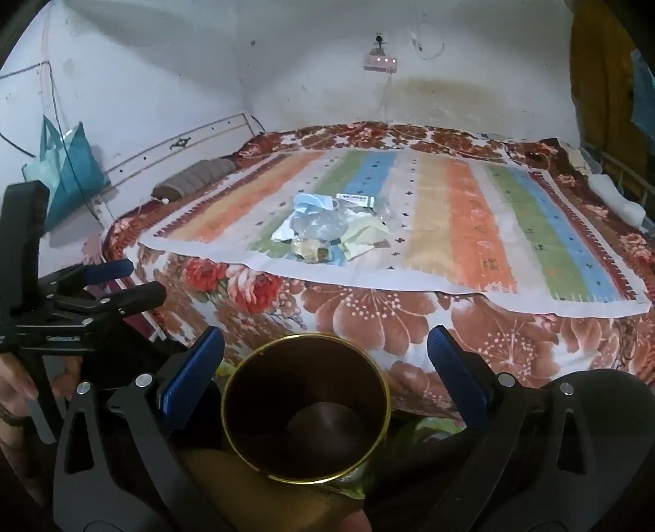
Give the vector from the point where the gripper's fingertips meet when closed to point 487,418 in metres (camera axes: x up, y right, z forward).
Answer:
(-0.013, 0.050, -0.075)

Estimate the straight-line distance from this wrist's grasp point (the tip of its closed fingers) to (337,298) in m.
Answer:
0.264

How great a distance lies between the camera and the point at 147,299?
0.137 metres

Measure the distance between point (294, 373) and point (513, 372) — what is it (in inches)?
15.48

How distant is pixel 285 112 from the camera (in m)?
1.455

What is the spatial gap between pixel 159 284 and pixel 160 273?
513 millimetres

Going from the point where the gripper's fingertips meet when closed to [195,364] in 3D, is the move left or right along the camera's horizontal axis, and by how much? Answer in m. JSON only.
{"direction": "left", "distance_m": 0.051}

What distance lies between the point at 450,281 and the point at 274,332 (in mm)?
325

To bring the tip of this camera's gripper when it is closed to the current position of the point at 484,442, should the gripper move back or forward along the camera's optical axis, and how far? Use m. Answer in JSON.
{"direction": "back", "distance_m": 0.087}

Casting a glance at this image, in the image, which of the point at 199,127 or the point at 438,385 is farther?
the point at 199,127

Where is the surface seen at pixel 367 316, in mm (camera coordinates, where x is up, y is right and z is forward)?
(-87, 63, 367)

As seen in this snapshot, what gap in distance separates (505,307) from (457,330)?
93mm

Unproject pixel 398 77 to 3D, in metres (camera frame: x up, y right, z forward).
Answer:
(0.982, 0.395, 1.066)

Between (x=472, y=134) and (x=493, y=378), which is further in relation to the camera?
(x=472, y=134)

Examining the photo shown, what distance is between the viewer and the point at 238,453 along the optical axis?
249 mm

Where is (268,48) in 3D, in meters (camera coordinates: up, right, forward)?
(1.372, -0.368, 1.183)

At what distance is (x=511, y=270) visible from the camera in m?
0.376

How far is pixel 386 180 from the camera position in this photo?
75.9 cm

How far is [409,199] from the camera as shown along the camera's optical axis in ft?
2.097

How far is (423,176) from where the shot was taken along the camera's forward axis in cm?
76.7

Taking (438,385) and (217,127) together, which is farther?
(217,127)

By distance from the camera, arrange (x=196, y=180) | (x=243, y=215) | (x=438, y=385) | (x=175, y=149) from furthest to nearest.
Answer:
(x=175, y=149) > (x=196, y=180) > (x=243, y=215) > (x=438, y=385)

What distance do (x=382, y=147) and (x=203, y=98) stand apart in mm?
1116

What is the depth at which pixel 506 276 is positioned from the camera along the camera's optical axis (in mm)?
366

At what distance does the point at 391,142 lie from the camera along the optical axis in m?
1.129

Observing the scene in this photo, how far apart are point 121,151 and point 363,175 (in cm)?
111.3

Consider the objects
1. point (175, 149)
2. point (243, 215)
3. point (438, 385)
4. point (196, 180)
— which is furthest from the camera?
point (175, 149)
